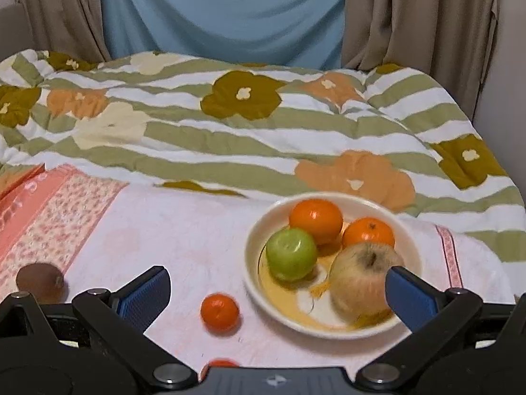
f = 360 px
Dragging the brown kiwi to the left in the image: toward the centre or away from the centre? away from the centre
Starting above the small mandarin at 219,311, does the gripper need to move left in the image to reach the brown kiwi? yes
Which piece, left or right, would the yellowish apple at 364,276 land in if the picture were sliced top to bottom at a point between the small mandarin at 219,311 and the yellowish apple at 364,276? right
